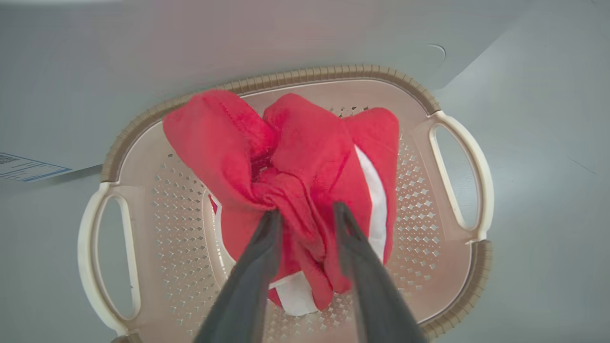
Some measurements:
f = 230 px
**Question:** Looking at this photo, what's the depth of the spot at pixel (460, 156)?
**Answer:** 36.2 cm

